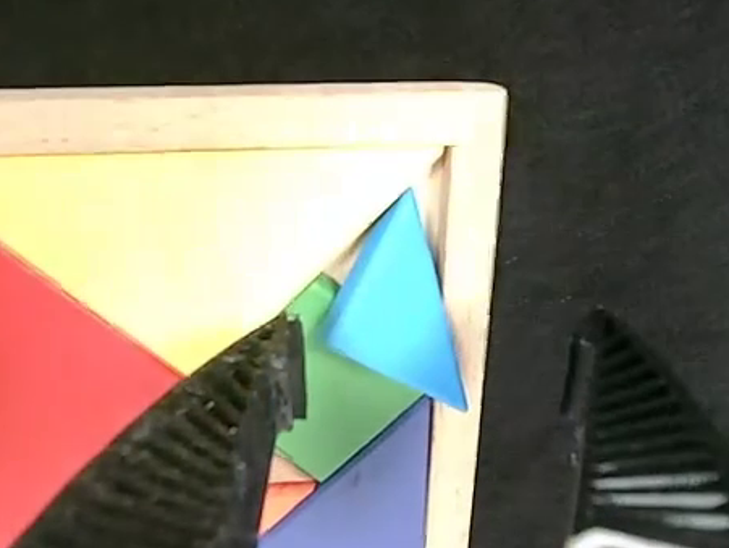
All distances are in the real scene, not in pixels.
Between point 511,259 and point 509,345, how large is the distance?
0.070ft

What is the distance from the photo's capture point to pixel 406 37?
139 millimetres

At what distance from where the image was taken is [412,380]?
15.1 cm

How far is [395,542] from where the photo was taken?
0.177 metres

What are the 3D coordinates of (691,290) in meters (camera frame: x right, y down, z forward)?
(0.075, 0.004, 0.169)

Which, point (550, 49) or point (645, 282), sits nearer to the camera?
point (550, 49)

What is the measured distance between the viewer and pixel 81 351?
0.148 m

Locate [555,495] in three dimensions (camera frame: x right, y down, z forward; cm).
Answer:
(4.8, 5.6, 18.9)

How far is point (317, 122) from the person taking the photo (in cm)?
13.4

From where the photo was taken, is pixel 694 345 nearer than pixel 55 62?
No

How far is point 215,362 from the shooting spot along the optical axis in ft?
0.377

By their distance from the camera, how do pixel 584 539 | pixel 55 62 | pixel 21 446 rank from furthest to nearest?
pixel 21 446 → pixel 55 62 → pixel 584 539

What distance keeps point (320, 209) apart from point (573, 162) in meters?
0.055

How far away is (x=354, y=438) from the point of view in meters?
0.164

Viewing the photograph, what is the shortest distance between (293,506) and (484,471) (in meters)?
0.048

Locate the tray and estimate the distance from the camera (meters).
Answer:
[178, 113], 0.131 meters

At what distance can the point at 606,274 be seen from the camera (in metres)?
0.165

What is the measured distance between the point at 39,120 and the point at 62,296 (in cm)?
3.4
